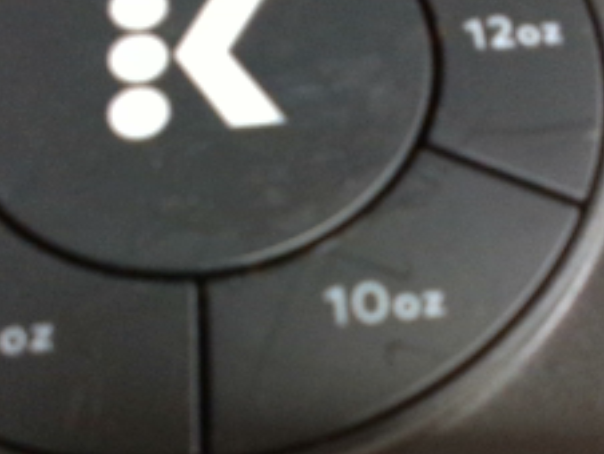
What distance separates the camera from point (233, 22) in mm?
72

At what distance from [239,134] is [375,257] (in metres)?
0.01

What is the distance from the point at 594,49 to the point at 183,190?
0.04m

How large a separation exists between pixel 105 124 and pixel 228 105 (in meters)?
0.01

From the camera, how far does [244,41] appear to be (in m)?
0.07

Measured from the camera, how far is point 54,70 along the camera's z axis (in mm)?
70

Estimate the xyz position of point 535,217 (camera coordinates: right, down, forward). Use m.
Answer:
(0.018, -0.001, 0.063)

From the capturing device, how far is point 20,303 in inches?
2.41

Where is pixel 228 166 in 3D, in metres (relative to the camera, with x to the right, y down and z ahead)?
(-0.006, -0.005, 0.066)

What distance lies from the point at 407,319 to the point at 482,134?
0.68 inches

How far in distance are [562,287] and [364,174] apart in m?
0.02

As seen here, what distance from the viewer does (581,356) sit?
0.06m

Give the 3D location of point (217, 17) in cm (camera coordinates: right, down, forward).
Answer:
(-0.7, -1.8, 7.2)

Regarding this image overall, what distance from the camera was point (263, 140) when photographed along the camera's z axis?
6.7 centimetres

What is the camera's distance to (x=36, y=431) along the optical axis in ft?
0.19

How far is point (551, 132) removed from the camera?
6.7 centimetres

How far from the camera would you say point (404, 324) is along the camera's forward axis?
60 mm

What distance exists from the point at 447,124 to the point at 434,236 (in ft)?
0.03
